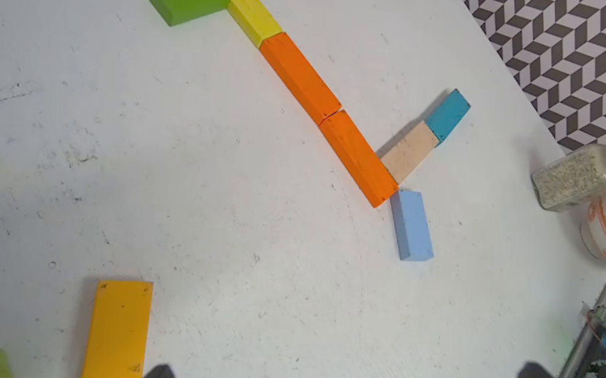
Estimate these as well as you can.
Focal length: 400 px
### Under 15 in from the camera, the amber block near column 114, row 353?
Yes

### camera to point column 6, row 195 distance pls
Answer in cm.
24.9 cm

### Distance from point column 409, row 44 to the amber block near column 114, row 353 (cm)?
43.9 cm

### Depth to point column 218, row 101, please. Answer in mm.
338 mm

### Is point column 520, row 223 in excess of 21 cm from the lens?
Yes

